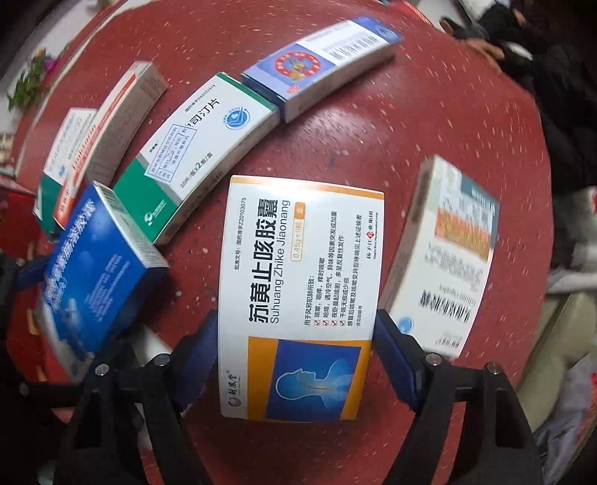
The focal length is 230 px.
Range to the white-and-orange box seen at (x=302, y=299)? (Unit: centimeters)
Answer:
9.9 cm
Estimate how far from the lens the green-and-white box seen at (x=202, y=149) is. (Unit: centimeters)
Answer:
13.1 cm
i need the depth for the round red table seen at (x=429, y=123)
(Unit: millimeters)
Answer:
149 mm
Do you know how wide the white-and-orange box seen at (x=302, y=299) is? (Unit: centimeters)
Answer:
7.3 cm
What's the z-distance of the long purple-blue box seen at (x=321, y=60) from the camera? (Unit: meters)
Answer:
0.128 m
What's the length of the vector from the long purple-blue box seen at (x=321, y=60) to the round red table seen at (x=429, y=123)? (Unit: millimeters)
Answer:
103 mm
